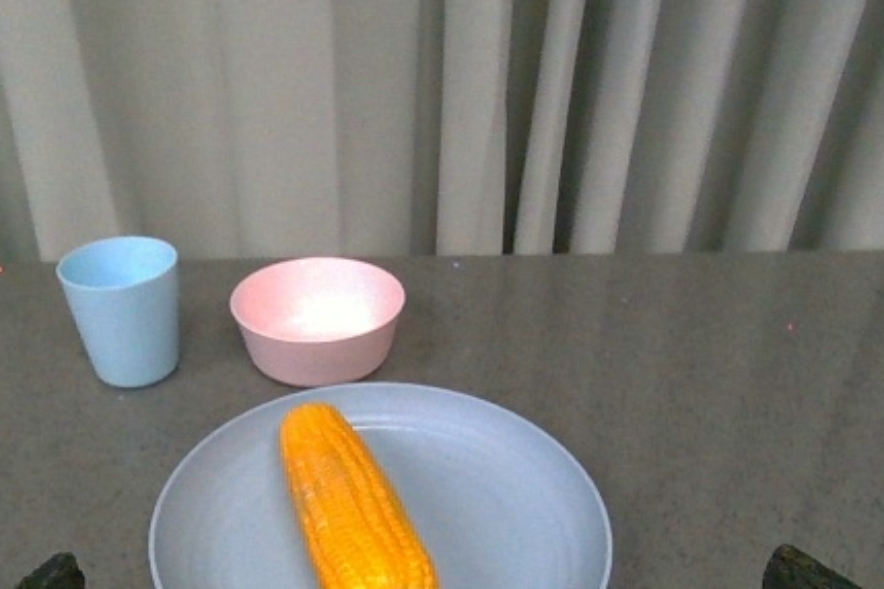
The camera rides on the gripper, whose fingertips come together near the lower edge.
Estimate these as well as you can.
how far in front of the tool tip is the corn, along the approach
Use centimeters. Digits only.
19.1
